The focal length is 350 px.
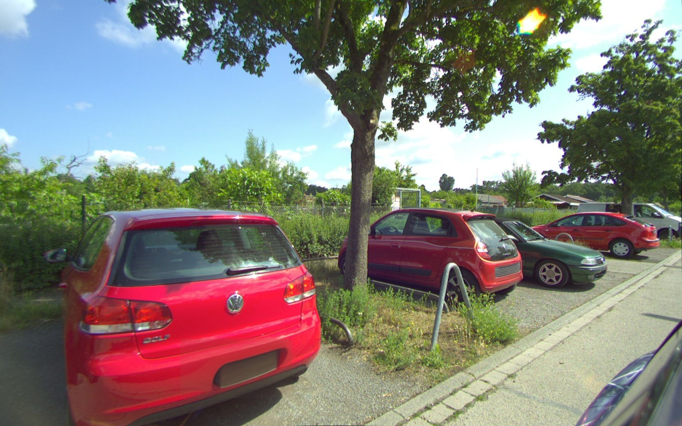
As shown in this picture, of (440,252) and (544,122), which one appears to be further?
(544,122)

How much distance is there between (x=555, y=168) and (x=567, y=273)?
14356mm

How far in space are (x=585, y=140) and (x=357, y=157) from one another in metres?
15.7

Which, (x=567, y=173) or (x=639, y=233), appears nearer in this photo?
(x=639, y=233)

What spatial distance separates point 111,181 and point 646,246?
16802 millimetres

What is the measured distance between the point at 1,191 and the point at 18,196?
1.25 ft

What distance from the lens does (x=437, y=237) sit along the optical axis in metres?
5.98

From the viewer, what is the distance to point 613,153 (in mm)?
14765

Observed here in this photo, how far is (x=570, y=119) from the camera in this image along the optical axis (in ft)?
65.4

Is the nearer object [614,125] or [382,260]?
[382,260]

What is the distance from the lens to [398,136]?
5081 mm

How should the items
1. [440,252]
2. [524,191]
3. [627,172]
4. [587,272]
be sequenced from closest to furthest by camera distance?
[440,252], [587,272], [627,172], [524,191]

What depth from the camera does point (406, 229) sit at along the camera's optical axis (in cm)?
647

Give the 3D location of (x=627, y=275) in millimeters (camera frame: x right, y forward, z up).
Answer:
(6870, 8330, -1512)

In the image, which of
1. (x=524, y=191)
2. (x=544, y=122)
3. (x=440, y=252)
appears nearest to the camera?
(x=440, y=252)

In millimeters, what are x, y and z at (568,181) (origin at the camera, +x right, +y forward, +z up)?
(12014, 18284, 1341)

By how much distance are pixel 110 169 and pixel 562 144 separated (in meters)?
19.1

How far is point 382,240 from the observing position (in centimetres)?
681

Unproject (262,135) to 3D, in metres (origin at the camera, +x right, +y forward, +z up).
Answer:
(-6.76, 32.28, 6.45)

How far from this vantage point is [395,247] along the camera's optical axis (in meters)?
6.55

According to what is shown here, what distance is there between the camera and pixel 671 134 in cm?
1545

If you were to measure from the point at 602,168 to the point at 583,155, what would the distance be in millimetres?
2503

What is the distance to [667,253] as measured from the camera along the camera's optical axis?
1264 cm
